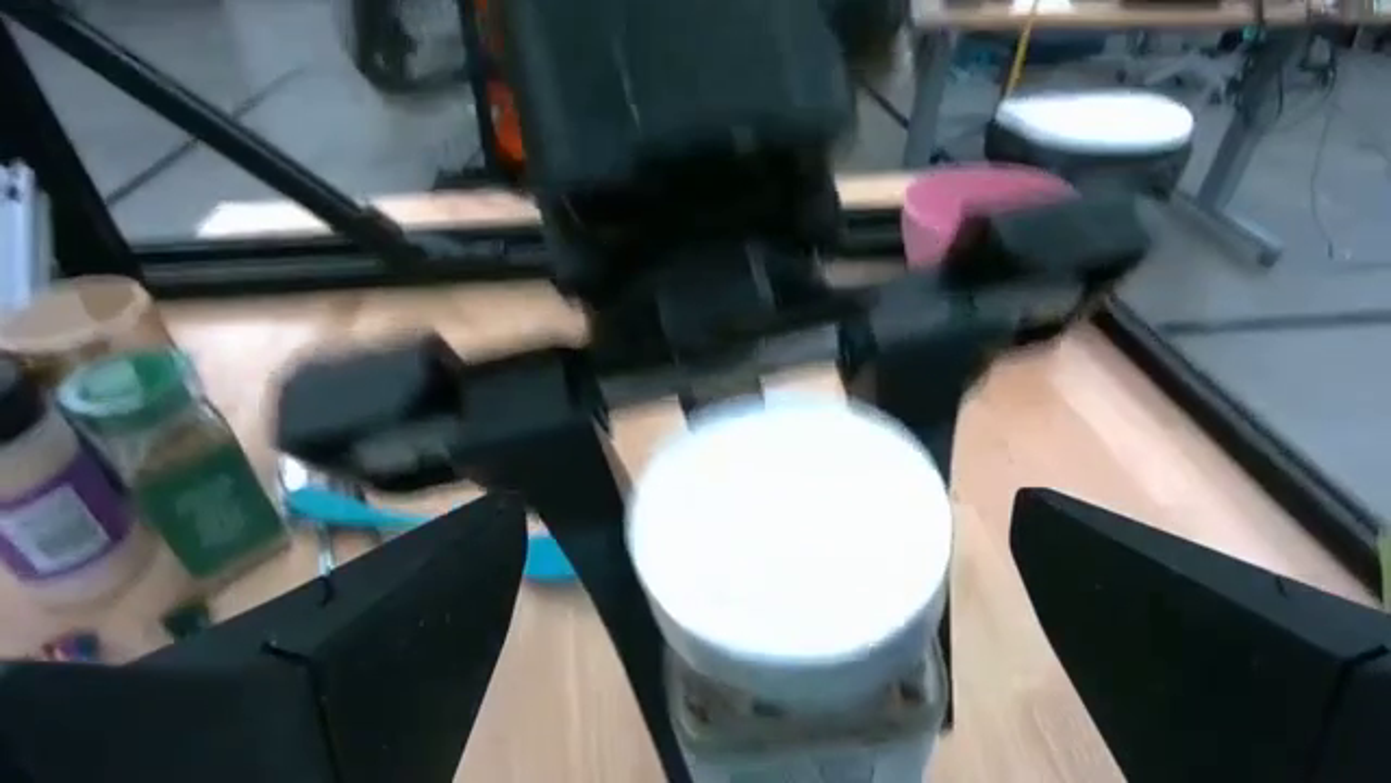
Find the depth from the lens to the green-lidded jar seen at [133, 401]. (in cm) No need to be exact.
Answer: about 27 centimeters
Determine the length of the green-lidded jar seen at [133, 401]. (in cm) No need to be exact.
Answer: about 11 centimeters
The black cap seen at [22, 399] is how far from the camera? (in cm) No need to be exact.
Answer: about 28 centimeters
